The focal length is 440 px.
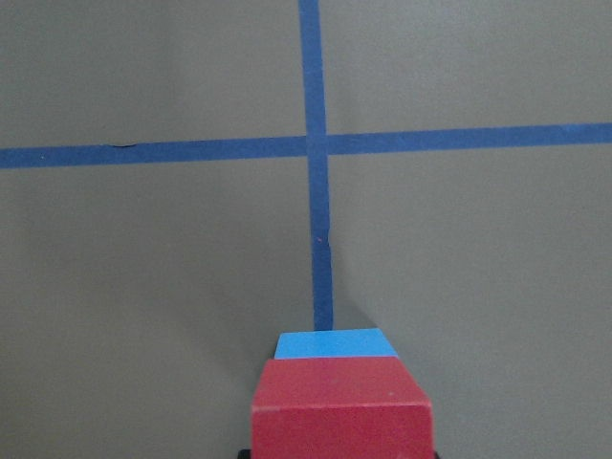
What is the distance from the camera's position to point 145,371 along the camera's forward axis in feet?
0.739

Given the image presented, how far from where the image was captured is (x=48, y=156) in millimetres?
223

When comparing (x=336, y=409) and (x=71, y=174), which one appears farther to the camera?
(x=71, y=174)

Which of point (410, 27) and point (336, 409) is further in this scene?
point (410, 27)

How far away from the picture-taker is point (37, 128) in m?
0.222

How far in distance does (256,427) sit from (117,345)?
0.128 m

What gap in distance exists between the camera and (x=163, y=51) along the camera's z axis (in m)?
0.221

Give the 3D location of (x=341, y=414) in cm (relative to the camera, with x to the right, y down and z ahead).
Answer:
(1.0, 5.3, 12.7)

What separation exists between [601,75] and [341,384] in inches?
7.99

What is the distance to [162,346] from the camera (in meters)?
0.225

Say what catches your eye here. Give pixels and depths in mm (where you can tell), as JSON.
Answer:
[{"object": "blue block", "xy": [334, 345]}, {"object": "red block", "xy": [340, 410], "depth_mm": 127}]

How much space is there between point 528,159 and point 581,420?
0.445ft

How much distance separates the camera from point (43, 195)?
223mm

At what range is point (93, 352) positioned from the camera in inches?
8.86

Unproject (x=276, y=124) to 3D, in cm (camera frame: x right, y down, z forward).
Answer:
(-1.5, -5.3, 22.2)

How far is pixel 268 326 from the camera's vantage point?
0.736ft

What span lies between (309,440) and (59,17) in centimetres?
22.9
